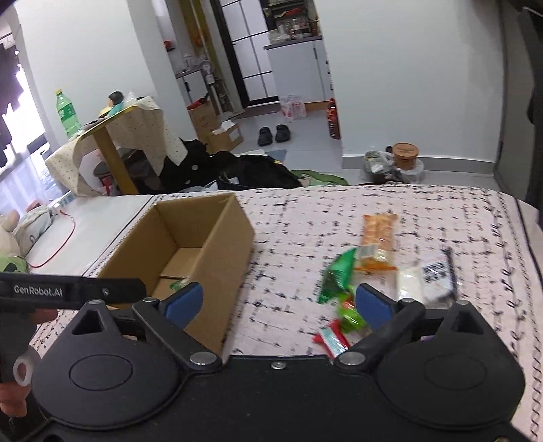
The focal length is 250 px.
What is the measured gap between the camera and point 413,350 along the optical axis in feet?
0.178

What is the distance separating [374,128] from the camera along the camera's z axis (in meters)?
1.180

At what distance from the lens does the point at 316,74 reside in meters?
2.091

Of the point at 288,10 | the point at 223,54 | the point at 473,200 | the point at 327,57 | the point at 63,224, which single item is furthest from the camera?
the point at 223,54

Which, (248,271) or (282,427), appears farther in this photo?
(248,271)

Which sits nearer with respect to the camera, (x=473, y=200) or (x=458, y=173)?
(x=473, y=200)

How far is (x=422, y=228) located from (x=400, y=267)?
0.077 metres

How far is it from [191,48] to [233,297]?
10.964 ft

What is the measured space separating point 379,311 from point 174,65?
3201mm

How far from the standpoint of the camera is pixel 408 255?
0.276 m

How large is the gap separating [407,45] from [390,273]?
1.119m

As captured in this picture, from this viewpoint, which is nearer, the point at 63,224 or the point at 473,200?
the point at 473,200

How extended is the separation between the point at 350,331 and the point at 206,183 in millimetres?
1364

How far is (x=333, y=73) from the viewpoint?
3.490ft

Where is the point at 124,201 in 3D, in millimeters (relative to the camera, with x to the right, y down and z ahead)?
(-471, -69, 667)

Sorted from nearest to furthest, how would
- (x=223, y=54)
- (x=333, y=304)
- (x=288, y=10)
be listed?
(x=333, y=304) < (x=288, y=10) < (x=223, y=54)

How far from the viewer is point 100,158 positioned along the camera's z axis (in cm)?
143.5

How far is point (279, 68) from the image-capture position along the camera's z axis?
7.093 ft

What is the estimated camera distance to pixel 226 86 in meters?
2.852

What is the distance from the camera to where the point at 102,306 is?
74mm

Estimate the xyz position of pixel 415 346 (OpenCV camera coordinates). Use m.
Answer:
(0.037, 0.033, 0.055)

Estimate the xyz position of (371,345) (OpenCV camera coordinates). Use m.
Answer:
(0.026, 0.034, 0.061)

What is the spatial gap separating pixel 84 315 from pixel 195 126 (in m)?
2.003
